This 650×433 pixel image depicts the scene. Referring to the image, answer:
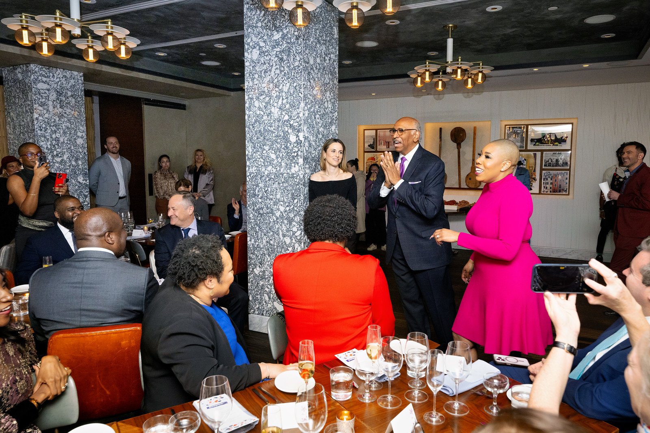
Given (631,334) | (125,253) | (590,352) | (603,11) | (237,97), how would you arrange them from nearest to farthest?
(631,334)
(590,352)
(125,253)
(603,11)
(237,97)

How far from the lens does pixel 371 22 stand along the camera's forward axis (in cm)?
566

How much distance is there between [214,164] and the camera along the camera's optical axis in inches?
417

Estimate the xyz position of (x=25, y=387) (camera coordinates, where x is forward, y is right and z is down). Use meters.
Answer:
(1.68, -1.13, 0.65)

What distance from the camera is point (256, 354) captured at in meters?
3.90

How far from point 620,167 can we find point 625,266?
2682mm

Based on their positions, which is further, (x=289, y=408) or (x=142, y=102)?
(x=142, y=102)

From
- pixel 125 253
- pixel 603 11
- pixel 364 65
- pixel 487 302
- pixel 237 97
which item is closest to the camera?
pixel 487 302

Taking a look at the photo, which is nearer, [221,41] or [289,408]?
[289,408]

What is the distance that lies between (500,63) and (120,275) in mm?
7099

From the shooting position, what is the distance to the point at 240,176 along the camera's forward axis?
1030 cm

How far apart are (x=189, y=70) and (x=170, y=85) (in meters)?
0.64

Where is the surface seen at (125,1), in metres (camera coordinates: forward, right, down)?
(5.08, -2.28, -2.47)

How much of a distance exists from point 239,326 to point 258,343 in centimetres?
32

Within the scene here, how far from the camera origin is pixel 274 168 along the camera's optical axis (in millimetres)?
4191

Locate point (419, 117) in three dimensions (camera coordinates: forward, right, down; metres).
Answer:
(9.27, 1.98, -2.07)

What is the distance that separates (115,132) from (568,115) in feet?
29.0

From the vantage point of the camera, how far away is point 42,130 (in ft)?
22.0

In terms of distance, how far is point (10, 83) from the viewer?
6.95 meters

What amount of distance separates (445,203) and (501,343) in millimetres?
6304

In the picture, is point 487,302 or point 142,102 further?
point 142,102

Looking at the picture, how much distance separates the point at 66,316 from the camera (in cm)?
219

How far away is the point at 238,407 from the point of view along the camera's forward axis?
1.51 m
